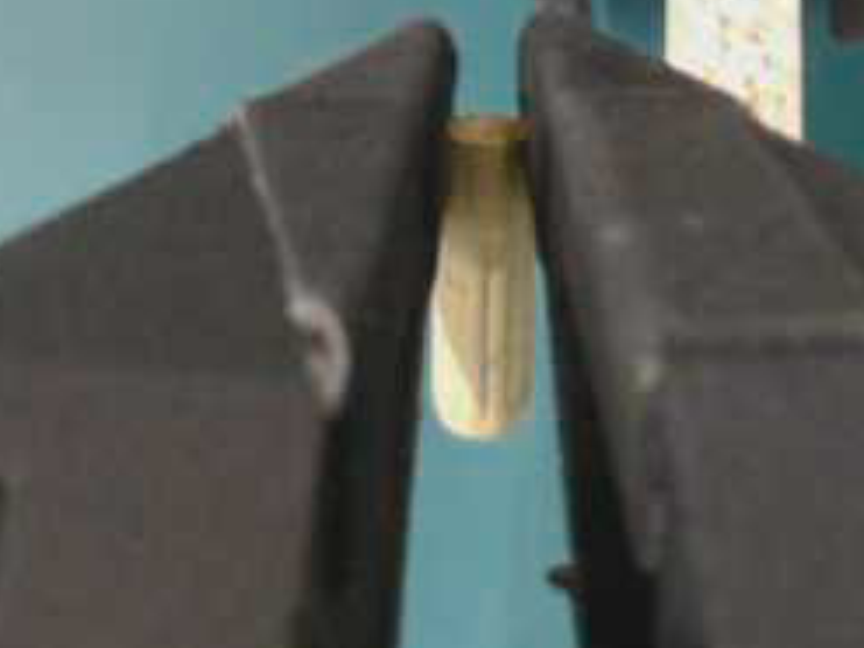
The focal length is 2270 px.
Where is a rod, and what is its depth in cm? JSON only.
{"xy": [480, 327], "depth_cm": 14.4}
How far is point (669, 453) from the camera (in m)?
0.088
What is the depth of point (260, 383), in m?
0.091
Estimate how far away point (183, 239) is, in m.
0.107
